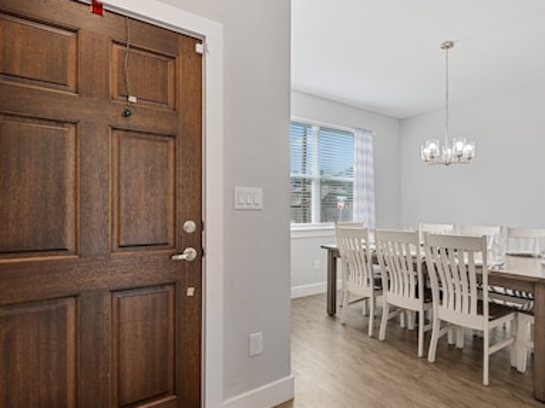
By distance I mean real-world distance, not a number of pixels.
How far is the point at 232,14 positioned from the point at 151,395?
194cm

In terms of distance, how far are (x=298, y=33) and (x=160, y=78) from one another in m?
1.83

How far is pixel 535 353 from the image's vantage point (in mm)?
1864

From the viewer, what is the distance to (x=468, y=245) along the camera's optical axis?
2.13 meters

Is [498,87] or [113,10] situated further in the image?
[498,87]

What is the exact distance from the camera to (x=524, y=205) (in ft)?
12.8

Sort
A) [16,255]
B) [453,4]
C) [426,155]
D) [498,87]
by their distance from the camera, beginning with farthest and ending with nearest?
[498,87]
[426,155]
[453,4]
[16,255]

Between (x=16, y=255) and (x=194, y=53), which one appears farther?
(x=194, y=53)

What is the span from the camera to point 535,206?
3.80 metres

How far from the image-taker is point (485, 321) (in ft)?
6.95

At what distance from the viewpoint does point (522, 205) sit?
3924 millimetres

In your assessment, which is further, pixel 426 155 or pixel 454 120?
pixel 454 120

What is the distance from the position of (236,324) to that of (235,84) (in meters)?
1.28

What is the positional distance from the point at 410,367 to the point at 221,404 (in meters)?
1.39

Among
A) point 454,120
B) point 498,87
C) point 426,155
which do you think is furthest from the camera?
point 454,120

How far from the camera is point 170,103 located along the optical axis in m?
1.77

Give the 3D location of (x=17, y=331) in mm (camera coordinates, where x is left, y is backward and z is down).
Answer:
(933, -1479, 486)

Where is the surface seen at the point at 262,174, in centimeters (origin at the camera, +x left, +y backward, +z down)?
(3, -201, -17)

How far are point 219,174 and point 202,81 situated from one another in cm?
46

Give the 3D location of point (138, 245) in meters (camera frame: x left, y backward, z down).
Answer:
(0.58, -1.70, 0.19)

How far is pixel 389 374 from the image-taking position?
7.59 ft

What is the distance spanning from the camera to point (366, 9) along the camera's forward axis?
2.65m

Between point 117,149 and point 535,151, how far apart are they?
175 inches
